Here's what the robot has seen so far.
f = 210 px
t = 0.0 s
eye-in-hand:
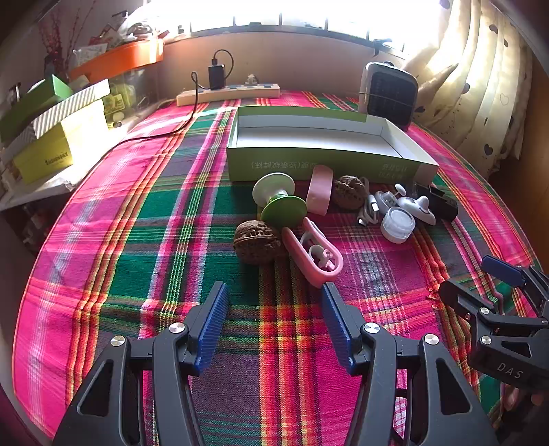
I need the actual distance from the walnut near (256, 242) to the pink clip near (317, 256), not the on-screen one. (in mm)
Roughly 39 mm in a straight line.
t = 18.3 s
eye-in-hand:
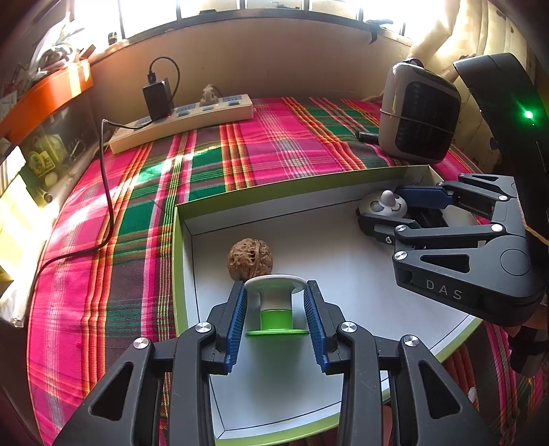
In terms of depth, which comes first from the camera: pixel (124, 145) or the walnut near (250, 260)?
Pretty sure it's the walnut near (250, 260).
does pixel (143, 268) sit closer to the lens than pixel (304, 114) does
yes
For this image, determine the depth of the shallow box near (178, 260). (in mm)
The camera is 111 mm from the shallow box near (178, 260).
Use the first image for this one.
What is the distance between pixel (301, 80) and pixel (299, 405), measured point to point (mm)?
Straight line: 714 mm.
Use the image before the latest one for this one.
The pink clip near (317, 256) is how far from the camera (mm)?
Roughly 128 mm.
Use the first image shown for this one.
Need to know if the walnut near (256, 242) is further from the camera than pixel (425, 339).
yes
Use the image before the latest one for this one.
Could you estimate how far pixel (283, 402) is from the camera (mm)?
Approximately 83 mm.
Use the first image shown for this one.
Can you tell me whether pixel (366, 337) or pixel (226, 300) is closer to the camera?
Looks like pixel (366, 337).
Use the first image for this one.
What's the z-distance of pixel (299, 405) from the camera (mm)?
Somewhere near 82 mm.
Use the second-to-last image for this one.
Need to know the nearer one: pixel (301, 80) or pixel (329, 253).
Closer: pixel (329, 253)
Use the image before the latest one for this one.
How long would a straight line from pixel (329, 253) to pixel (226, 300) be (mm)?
That's roughly 68 mm.
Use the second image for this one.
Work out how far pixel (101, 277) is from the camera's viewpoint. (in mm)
Depth: 135 mm.
